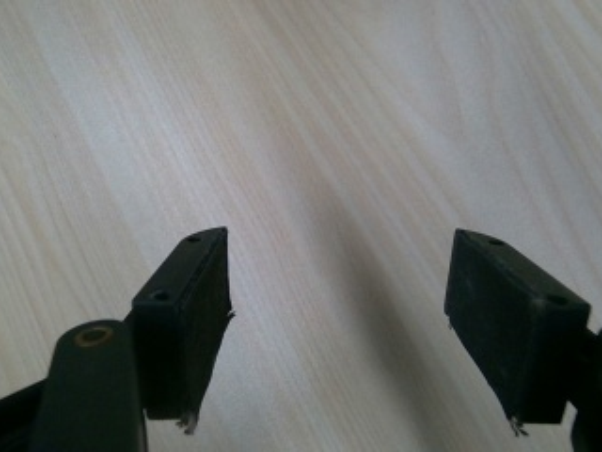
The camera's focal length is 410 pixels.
[INFO] the point at (454, 432) depth from viewpoint (mm): 152
[INFO] camera-to-point at (467, 179) distance (mm): 154
[INFO] the point at (418, 287) camera distance (mm): 155
